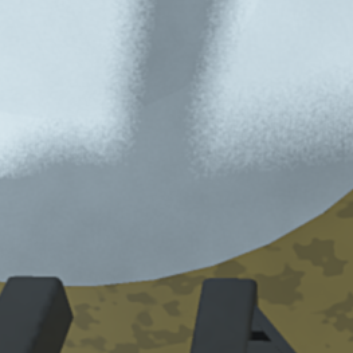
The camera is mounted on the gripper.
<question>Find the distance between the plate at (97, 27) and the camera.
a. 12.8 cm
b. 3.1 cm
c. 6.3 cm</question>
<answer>a.</answer>
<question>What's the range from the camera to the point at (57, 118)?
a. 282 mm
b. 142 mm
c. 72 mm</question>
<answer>b.</answer>
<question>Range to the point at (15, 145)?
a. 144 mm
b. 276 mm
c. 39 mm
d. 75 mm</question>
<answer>a.</answer>
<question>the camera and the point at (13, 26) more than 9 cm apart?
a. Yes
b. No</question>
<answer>a.</answer>
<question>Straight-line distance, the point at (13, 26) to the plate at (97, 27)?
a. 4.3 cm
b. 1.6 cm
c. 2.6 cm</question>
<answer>b.</answer>
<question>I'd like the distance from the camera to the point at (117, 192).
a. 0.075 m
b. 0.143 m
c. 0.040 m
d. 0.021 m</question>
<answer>b.</answer>
